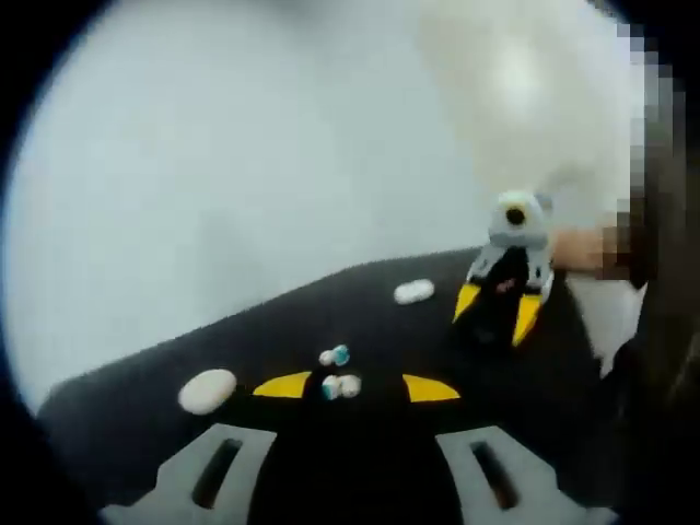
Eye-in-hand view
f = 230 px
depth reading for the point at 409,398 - 8.4 centimeters
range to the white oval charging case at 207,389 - 14.9 centimeters
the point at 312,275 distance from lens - 79.1 centimeters
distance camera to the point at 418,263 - 64.3 centimeters
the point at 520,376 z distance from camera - 11.8 centimeters
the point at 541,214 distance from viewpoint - 19.1 centimeters
